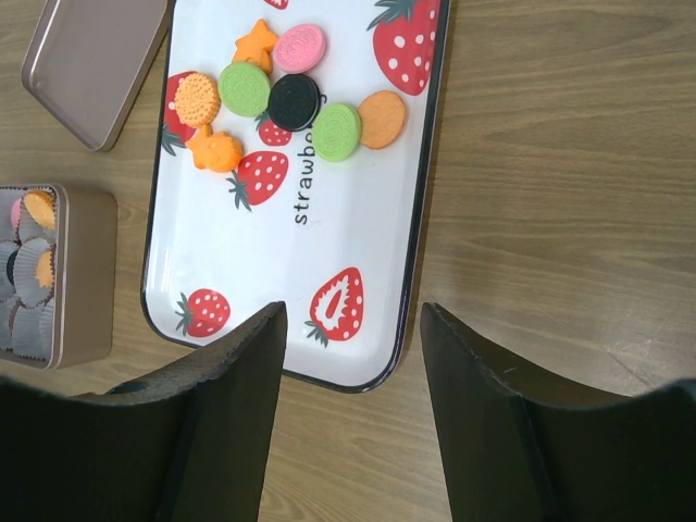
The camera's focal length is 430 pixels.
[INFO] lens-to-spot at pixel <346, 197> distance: 33.3 cm.
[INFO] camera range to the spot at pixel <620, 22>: 25.8 cm.
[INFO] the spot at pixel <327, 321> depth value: 33.9 cm.
